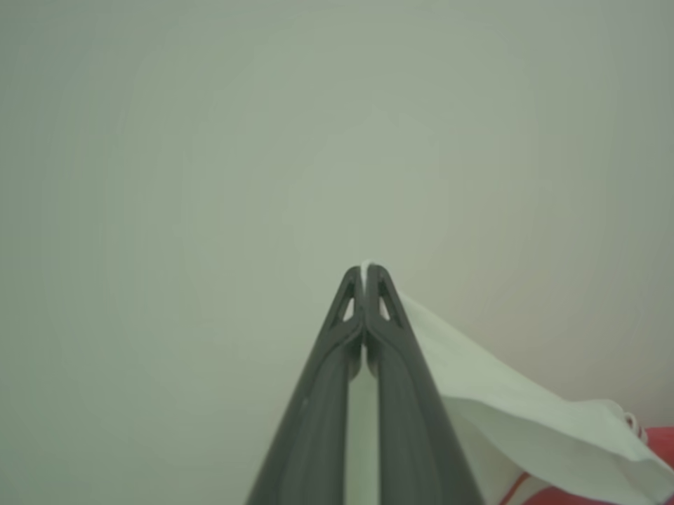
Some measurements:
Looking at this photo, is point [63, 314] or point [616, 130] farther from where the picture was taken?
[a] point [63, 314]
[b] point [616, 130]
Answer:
[b]
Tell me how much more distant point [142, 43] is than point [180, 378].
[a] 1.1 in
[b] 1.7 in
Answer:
[b]
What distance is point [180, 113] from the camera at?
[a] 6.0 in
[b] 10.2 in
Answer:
[b]
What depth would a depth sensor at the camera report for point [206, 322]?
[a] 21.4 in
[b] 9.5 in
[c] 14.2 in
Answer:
[b]
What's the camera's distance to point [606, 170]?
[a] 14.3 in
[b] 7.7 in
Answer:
[a]
